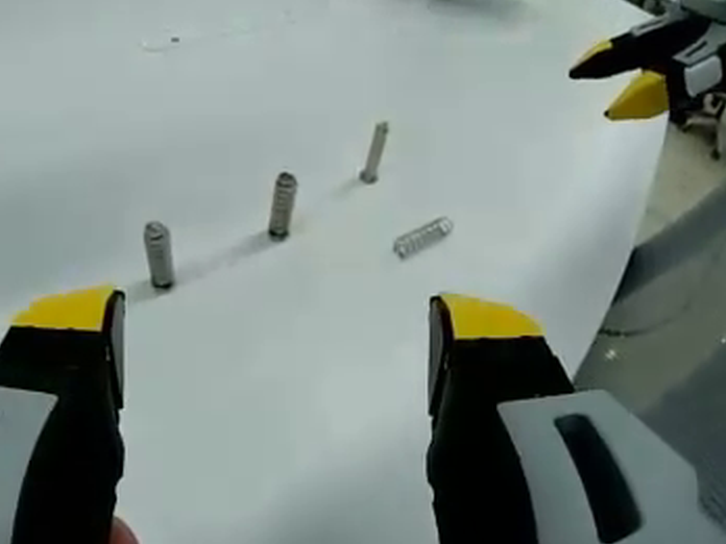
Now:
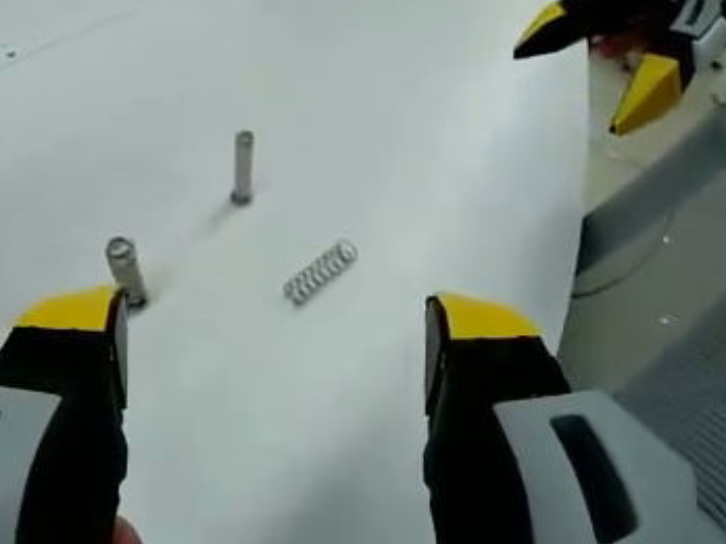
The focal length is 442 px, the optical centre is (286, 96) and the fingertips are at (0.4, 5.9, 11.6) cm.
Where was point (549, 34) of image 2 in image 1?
[598, 62]
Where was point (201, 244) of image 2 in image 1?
[333, 204]
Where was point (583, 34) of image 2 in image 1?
[626, 67]
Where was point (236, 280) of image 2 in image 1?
[358, 233]
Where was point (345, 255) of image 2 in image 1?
[443, 228]
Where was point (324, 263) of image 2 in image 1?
[427, 231]
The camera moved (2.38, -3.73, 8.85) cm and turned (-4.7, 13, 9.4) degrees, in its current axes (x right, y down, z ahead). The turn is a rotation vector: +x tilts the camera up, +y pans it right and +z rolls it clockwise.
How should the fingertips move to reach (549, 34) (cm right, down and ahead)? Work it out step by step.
In image 1: (598, 62)
Lens distortion: too large to triangulate
Depth by eye ≈ 24.9 cm
Right of the camera ≈ 17.1 cm
Down from the camera ≈ -4.1 cm
Offset = (right, down, depth) - fingertips = (17.1, -4.1, 24.9) - (0.4, 5.9, 11.6) = (16.7, -10.0, 13.3) cm
Is that point where the fingertips would close? no
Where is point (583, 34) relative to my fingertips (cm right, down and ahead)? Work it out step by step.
In image 1: (626, 67)
Lens distortion: too large to triangulate
Depth by eye ≈ 24.5 cm
Right of the camera ≈ 19.8 cm
Down from the camera ≈ -4.2 cm
Offset = (right, down, depth) - fingertips = (19.8, -4.2, 24.5) - (0.4, 5.9, 11.6) = (19.4, -10.1, 12.9) cm
Is that point where the fingertips would close? no
